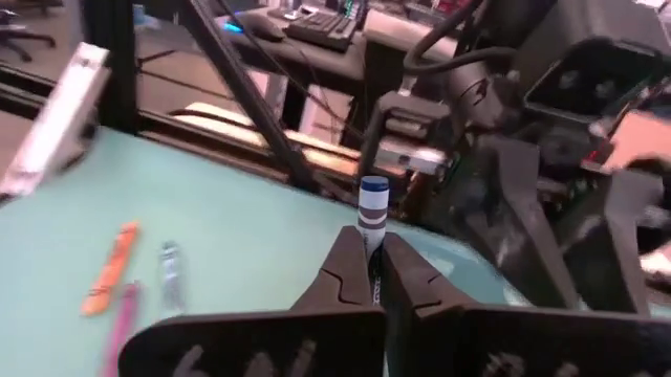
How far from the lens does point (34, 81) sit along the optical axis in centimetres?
39.1

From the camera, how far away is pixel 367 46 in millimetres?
699

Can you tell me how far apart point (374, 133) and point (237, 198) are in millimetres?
213

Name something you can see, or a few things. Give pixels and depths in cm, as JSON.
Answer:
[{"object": "blue crayon", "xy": [373, 209], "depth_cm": 9.6}]

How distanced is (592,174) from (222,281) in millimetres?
250

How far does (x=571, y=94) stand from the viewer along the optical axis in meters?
0.157

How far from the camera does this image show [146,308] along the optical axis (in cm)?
22.9

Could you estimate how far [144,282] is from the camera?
0.802 feet

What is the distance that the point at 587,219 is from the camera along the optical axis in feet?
0.500

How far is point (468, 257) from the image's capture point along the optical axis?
0.954ft

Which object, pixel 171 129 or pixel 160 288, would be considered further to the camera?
pixel 171 129

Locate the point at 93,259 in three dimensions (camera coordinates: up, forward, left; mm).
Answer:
(-51, 248, 182)

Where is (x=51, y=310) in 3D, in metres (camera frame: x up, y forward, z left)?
(-0.076, 0.212, 0.182)

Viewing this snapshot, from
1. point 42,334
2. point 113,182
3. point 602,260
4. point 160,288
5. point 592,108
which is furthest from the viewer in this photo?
point 113,182

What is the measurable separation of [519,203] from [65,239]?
307 millimetres

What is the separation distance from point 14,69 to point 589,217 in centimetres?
57.9

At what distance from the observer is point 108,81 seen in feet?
1.091

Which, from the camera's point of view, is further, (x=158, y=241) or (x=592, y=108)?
(x=158, y=241)
